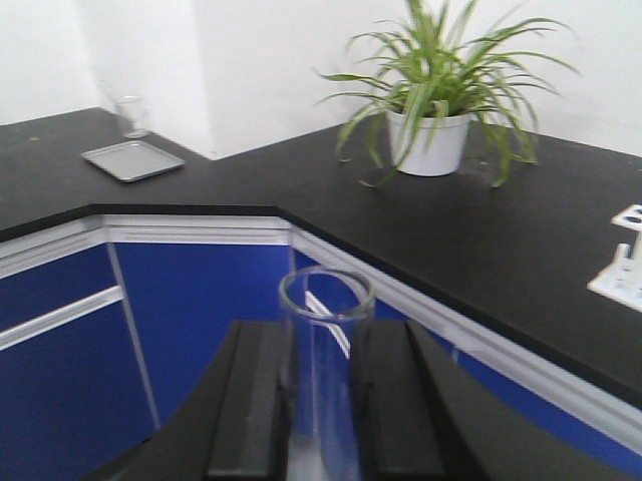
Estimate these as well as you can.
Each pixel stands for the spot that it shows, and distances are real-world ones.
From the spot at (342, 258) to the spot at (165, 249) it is 397 mm.
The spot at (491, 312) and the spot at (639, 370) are 168 mm apart.
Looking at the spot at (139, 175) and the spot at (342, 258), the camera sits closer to the spot at (342, 258).
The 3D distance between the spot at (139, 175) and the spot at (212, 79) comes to 261 mm.
